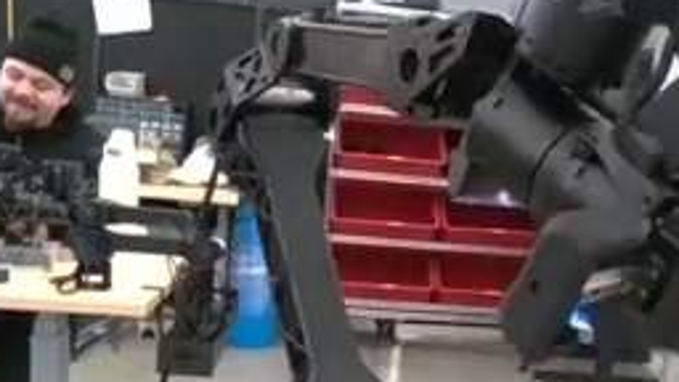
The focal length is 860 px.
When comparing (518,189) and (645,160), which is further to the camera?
(518,189)

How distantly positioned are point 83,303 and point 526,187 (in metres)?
1.612

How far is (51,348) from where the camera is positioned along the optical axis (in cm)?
224.7

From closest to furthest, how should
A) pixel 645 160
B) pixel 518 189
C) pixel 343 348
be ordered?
pixel 645 160 < pixel 518 189 < pixel 343 348

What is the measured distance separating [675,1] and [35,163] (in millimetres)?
1932

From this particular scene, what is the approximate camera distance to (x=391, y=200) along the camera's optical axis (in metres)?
4.480

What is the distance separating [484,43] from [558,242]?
0.481 feet

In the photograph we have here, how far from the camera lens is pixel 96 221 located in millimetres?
2013

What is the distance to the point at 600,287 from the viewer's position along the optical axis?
0.322 m

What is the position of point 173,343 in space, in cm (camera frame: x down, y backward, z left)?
(36.4, -209.0, 38.4)

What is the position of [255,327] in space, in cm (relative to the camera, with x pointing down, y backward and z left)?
(62.9, -400.2, 37.0)

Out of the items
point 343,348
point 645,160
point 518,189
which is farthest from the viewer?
point 343,348

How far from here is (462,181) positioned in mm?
441

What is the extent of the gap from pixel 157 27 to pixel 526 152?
4.521 metres

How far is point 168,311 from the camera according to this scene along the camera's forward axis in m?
2.089

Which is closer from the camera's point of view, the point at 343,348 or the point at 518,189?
the point at 518,189

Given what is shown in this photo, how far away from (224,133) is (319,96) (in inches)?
2.96

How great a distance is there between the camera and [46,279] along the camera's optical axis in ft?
6.588

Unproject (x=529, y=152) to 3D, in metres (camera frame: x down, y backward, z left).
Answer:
(-0.018, -0.391, -0.087)

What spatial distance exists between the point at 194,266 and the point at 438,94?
171.0cm

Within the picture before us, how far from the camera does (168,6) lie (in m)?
4.757

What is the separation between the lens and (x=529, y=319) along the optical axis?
31.2 centimetres
